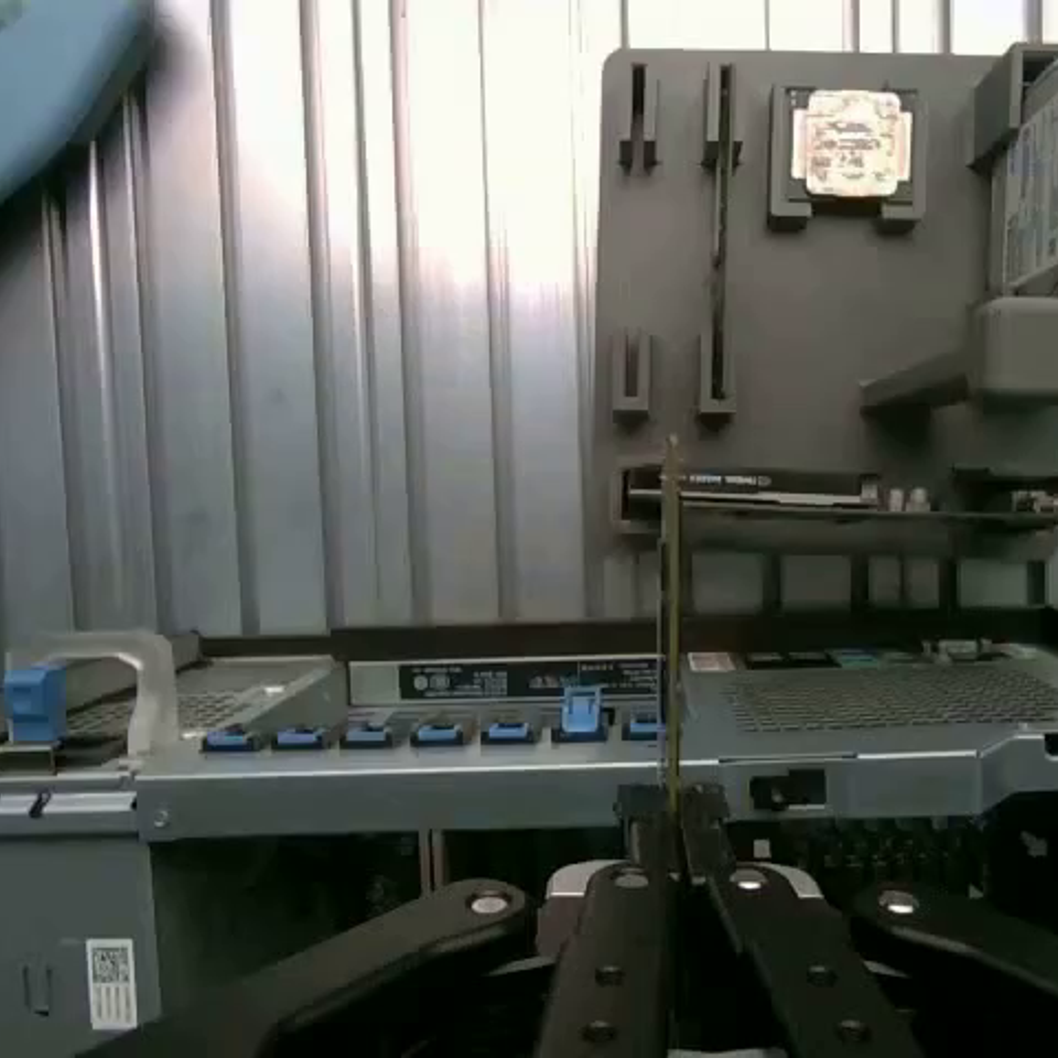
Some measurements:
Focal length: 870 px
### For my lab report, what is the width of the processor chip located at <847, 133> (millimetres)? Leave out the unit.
48

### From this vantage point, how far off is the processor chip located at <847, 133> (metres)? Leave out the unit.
0.362

